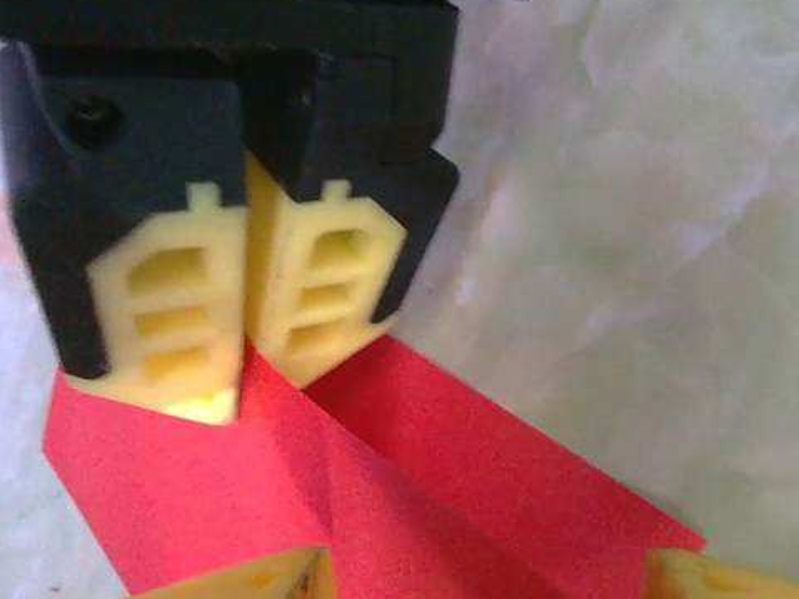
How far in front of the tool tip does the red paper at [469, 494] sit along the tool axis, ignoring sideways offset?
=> 3.3 cm
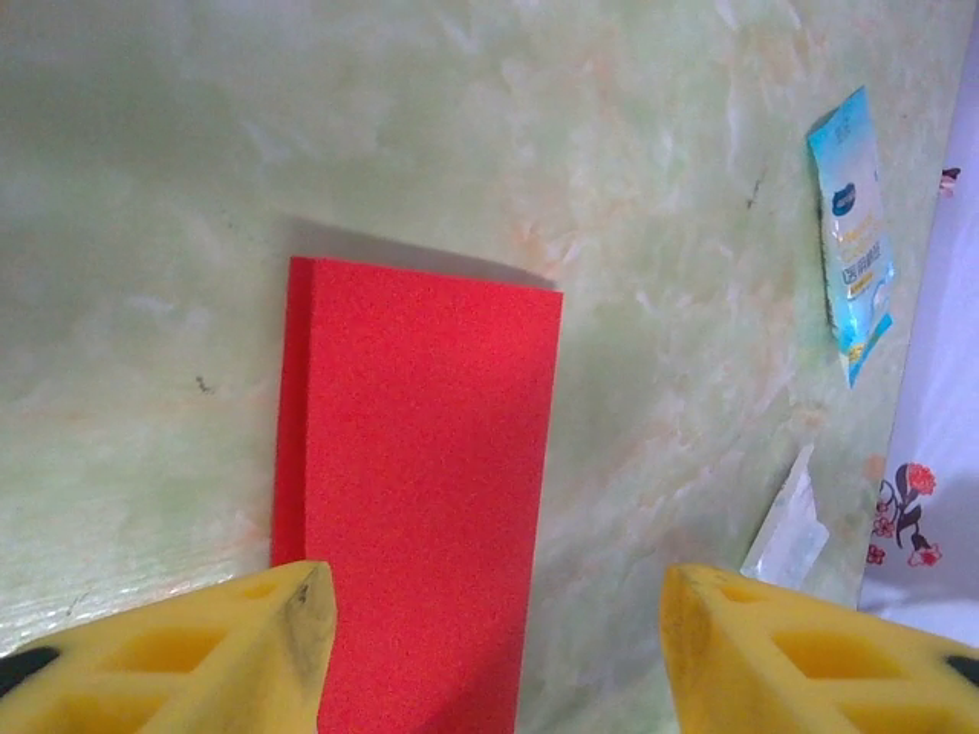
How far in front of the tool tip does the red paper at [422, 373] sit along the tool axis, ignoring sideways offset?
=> 7.5 cm
